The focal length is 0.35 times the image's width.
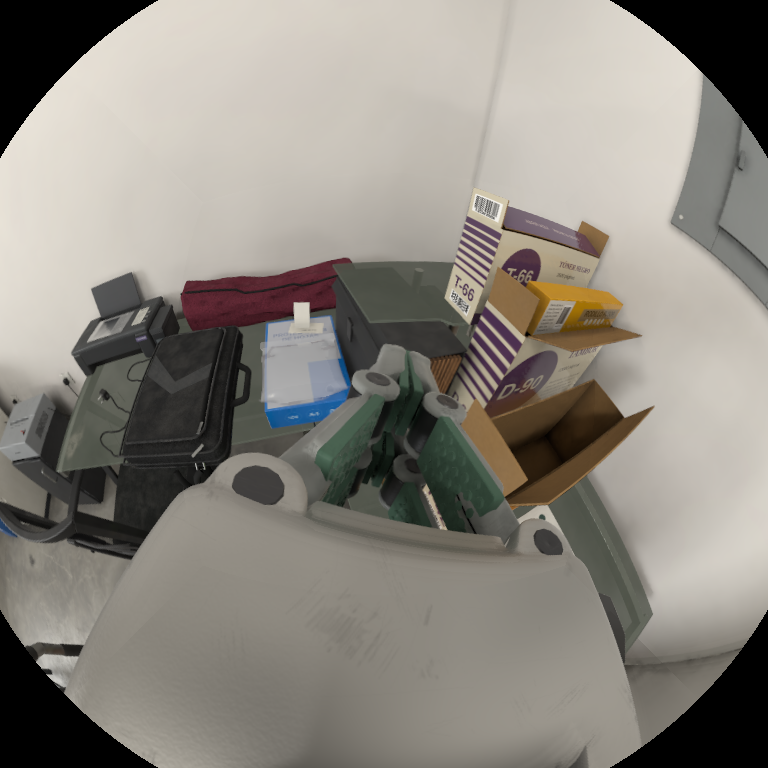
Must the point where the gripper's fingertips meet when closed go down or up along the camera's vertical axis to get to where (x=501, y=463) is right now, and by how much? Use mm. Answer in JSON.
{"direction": "down", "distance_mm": 71}

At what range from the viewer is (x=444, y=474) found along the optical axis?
7.2 centimetres

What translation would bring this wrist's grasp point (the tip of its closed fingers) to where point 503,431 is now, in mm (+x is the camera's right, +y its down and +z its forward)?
(199, 69, 289)

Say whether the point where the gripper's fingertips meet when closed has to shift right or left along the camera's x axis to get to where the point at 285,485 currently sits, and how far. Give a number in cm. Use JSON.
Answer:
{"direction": "left", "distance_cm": 1.8}

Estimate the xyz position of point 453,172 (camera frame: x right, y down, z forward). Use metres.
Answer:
(0.271, -0.824, 0.795)

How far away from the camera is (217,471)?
3.5 cm

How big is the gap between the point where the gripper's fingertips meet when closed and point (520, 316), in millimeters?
342

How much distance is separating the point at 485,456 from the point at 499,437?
0.123 ft

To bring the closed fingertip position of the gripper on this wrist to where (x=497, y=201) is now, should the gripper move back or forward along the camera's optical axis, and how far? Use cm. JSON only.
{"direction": "forward", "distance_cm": 21.1}

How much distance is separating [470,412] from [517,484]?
3.83 inches

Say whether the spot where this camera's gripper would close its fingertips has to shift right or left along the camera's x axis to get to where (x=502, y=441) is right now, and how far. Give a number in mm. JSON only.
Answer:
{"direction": "right", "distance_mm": 115}

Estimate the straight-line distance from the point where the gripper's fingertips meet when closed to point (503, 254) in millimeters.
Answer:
408

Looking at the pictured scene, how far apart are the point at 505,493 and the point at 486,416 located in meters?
0.086

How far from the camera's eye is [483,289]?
1.451ft

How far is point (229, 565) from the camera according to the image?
2.2 centimetres

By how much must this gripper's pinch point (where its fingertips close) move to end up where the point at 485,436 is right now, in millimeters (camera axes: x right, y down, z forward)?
(106, 46, 143)

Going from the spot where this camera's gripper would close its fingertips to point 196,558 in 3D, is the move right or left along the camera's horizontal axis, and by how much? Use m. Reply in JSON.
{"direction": "left", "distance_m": 0.024}

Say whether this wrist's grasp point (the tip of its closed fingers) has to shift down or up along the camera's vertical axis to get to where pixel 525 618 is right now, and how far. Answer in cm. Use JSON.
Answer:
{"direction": "down", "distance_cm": 2.3}

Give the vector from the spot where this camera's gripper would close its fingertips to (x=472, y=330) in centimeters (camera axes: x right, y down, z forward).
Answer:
(31.5, -20.3, 78.9)

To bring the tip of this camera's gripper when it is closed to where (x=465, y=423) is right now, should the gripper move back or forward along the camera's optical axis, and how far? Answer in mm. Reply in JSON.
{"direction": "forward", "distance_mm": 176}
